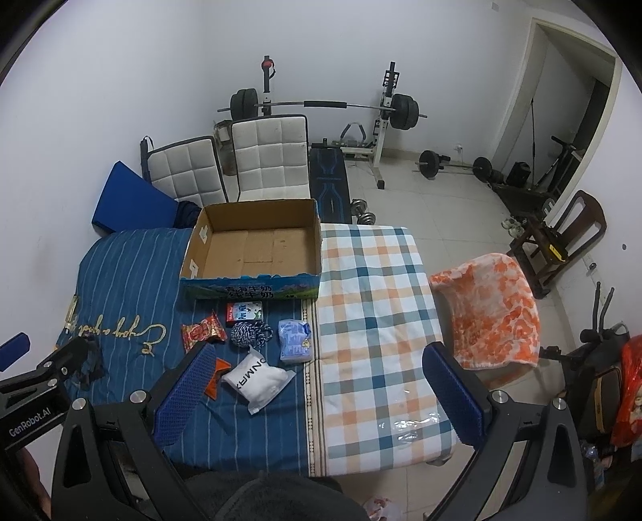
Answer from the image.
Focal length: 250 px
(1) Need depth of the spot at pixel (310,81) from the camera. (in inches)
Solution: 64.0
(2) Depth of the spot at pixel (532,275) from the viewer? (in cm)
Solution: 156.0
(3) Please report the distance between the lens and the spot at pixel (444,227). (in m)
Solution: 1.830
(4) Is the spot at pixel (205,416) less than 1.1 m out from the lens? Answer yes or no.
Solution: yes
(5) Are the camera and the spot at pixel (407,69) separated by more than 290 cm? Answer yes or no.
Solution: no
